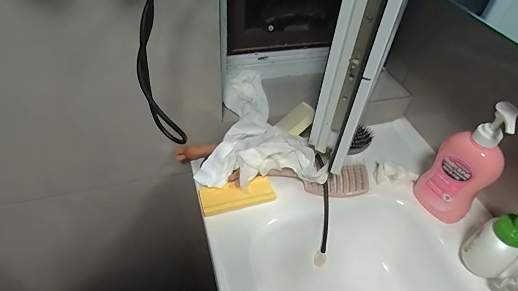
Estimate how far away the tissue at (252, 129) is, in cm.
64.1
